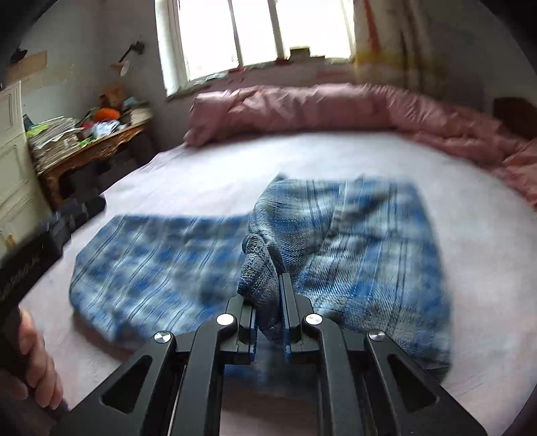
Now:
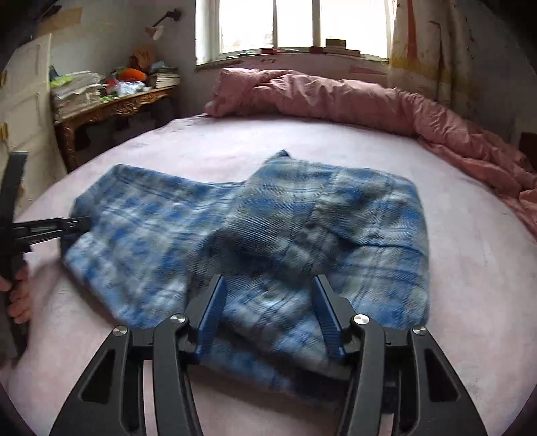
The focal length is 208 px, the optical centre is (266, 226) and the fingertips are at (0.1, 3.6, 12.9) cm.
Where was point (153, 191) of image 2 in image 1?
[161, 235]
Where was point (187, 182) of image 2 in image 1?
[192, 220]
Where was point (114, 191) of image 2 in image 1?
[119, 242]
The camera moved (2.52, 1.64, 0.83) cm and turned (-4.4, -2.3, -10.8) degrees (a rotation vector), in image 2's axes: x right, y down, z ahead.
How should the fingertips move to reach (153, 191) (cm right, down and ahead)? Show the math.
In image 1: (161, 235)
Lens distortion: too large to triangulate
Depth ≈ 24.2 cm
Right of the camera ≈ -14.9 cm
Down from the camera ≈ -4.6 cm
From the fingertips = (right, down, depth) − fingertips = (-14.9, -4.6, 24.2) − (0.1, 3.6, 12.9) = (-15.0, -8.2, 11.3) cm
Between the fingers? no
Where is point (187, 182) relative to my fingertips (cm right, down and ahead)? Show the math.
In image 1: (192, 220)
Lens distortion: too large to triangulate
Depth ≈ 24.3 cm
Right of the camera ≈ -9.9 cm
Down from the camera ≈ -5.5 cm
From the fingertips = (right, down, depth) − fingertips = (-9.9, -5.5, 24.3) − (0.1, 3.6, 12.9) = (-10.0, -9.1, 11.4) cm
Between the fingers? no
